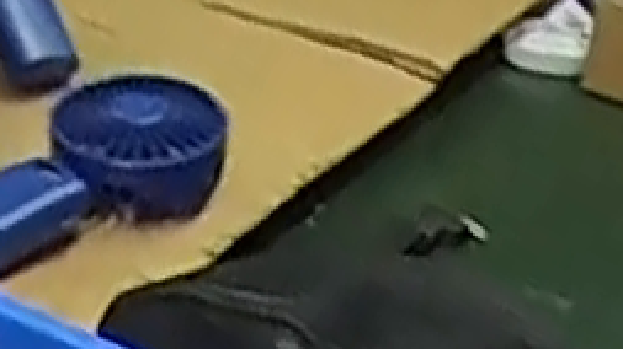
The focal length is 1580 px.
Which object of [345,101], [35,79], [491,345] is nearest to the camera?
[491,345]

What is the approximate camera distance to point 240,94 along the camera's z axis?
1024 mm

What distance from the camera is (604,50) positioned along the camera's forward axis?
1044mm

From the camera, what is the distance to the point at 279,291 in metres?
0.609

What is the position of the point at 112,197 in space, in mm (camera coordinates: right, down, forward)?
(-95, 11, 747)

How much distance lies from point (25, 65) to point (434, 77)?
0.250m

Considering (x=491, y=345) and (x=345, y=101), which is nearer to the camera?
(x=491, y=345)

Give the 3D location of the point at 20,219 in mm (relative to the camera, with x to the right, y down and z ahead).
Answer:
(-133, 21, 713)

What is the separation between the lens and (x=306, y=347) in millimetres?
600

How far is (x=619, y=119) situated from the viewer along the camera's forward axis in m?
1.053

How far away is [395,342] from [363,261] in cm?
4.0

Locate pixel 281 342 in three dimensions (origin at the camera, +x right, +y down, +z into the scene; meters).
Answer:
(-0.011, 0.064, 0.602)

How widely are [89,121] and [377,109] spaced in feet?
0.819

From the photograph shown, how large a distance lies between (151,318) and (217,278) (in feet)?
0.104

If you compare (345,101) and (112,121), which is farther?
(345,101)

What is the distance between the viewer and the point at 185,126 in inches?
29.31

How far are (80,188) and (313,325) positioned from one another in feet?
0.546

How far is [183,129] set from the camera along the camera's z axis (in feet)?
2.436

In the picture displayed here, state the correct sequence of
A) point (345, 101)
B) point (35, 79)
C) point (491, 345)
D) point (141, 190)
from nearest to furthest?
point (491, 345) < point (141, 190) < point (35, 79) < point (345, 101)

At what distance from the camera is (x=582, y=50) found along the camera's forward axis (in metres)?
1.062

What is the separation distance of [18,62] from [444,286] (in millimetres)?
317

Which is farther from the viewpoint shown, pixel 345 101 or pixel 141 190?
pixel 345 101

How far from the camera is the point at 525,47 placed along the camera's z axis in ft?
3.571
